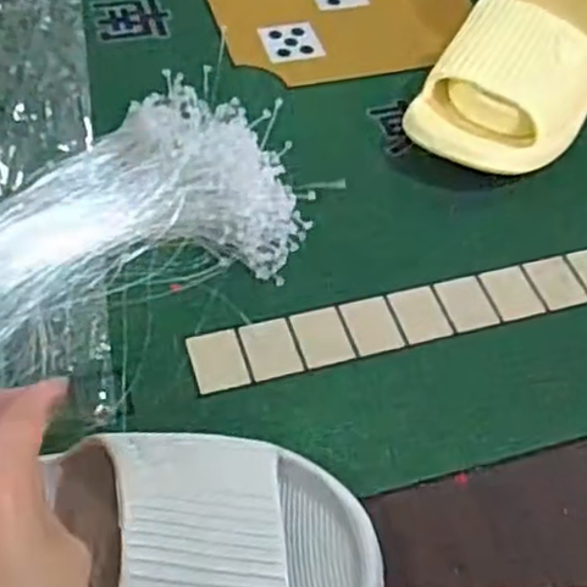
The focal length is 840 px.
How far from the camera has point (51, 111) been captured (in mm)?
596

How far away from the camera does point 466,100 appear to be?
1.885ft

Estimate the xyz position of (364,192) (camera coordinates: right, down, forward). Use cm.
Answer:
(4.7, -6.6, 55.3)

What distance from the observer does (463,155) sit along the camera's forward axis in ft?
1.87

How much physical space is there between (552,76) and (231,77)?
229 mm

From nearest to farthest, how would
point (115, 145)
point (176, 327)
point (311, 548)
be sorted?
1. point (311, 548)
2. point (176, 327)
3. point (115, 145)

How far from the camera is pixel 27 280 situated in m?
0.49

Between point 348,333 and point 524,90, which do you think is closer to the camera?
point 348,333

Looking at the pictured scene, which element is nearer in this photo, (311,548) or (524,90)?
(311,548)

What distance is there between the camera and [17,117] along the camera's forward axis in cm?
58.7

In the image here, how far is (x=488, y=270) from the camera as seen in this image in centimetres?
52.7

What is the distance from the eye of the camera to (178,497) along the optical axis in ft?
1.19

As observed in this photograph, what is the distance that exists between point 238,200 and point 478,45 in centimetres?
21.1

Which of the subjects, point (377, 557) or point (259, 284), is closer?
point (377, 557)

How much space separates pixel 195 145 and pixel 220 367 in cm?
15.4

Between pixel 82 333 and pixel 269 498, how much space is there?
16.4 cm

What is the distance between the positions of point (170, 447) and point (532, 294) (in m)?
0.25

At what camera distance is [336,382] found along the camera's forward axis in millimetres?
477

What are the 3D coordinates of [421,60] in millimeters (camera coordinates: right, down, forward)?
(100, -181, 657)

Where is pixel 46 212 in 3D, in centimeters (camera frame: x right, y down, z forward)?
(-14.8, -4.8, 51.6)

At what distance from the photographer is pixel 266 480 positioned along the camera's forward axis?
387mm

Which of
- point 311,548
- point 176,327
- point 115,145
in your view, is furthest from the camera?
point 115,145

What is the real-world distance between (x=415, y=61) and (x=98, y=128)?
24.8 cm
